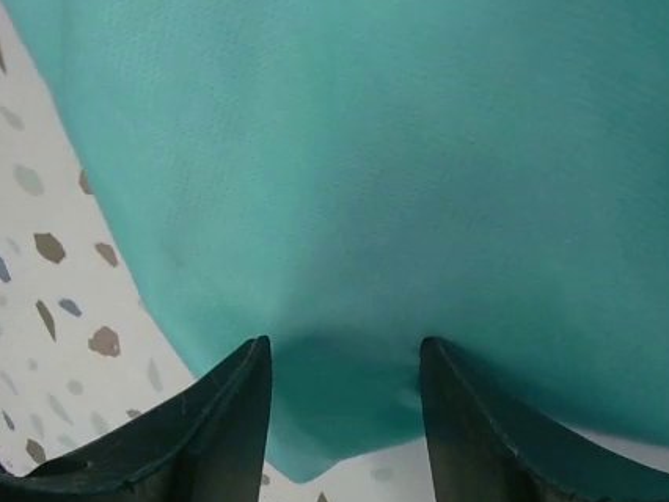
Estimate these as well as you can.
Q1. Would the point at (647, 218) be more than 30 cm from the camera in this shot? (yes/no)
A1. No

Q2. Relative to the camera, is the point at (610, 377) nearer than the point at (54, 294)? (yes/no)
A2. Yes

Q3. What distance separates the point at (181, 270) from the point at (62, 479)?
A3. 10.9 cm

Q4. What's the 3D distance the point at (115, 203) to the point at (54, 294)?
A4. 7.4 cm

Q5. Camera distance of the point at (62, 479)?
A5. 6.6 cm

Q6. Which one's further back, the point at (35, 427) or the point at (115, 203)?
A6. The point at (35, 427)

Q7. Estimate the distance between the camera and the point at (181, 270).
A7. 17.3 cm

